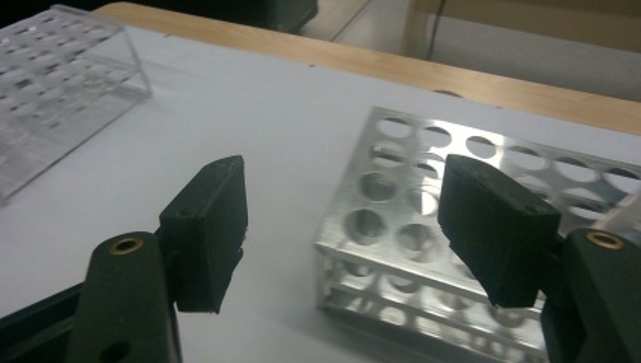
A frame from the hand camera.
### How much farther from the camera is the spot at pixel x=464, y=32 than the spot at pixel x=348, y=64?
A. 46.5 cm B. 85.1 cm C. 155.8 cm
C. 155.8 cm

### what is distance of the spot at pixel x=254, y=248 to the camera
A. 21.6 cm B. 45.2 cm
A. 21.6 cm

### Where along the depth axis is the spot at pixel x=135, y=136, counting from the camera?
A. 14.3 cm B. 28.7 cm
B. 28.7 cm

